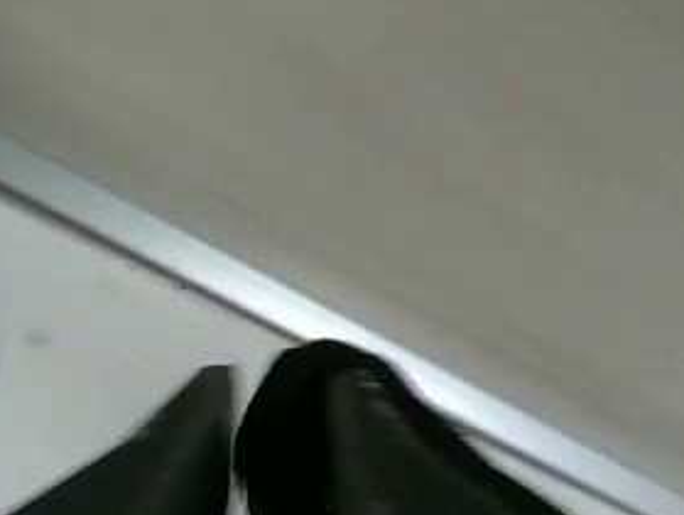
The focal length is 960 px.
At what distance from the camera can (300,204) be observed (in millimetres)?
381

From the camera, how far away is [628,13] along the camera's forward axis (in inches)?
10.33

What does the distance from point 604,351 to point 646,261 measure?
2.82 inches

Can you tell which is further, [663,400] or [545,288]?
[663,400]

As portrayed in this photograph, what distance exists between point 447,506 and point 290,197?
29.5cm

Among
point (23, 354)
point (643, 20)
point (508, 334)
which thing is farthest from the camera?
point (508, 334)

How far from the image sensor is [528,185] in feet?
1.095

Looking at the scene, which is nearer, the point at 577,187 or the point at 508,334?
the point at 577,187

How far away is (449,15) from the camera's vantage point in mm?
280

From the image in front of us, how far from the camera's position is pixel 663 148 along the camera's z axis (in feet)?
0.988

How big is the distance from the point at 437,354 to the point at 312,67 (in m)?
0.184

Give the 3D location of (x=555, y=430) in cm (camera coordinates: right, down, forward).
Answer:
(10.8, 8.8, 48.6)

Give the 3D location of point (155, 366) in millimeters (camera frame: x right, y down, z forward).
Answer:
(-78, 46, 398)

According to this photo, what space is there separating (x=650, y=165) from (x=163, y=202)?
20.2cm

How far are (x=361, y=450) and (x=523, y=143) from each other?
22.6 cm

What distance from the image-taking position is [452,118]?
0.317 m

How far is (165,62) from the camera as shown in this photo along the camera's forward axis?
33.2 cm

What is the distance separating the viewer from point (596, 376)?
16.96 inches

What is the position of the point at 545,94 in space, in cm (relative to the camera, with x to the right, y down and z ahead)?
(6.2, -5.0, 29.5)

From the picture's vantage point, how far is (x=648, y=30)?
26.5cm

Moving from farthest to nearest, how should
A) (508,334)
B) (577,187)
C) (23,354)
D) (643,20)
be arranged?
(508,334) → (23,354) → (577,187) → (643,20)

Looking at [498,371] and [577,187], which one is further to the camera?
[498,371]

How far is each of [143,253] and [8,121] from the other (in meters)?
0.078
